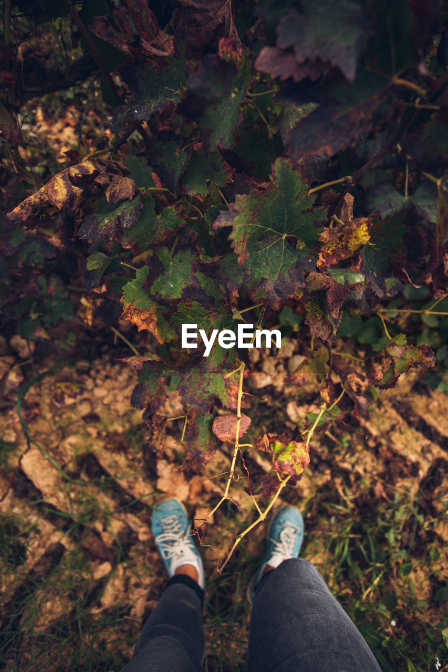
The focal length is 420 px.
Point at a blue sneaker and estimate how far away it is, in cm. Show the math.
Pixel: (280, 542)
Edges: (249, 601), (297, 508)
Size in pixels = √((297 - 249)² + (601 - 508)²) = 105 px
Real size ≈ 22.2 cm
Depth = focal length · real size / size in pixels = 420 · 22.2 / 105 = 88.8 cm
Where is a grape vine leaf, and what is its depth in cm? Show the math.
Pixel: (275, 232)
Edges: (270, 300), (279, 158)
Size in pixels = √((279 - 270)² + (300 - 158)²) = 142 px
Real size ≈ 15.4 cm
Depth = focal length · real size / size in pixels = 420 · 15.4 / 142 = 45.5 cm
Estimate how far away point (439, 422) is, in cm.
87.7
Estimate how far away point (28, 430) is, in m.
0.907
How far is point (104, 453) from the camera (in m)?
0.911
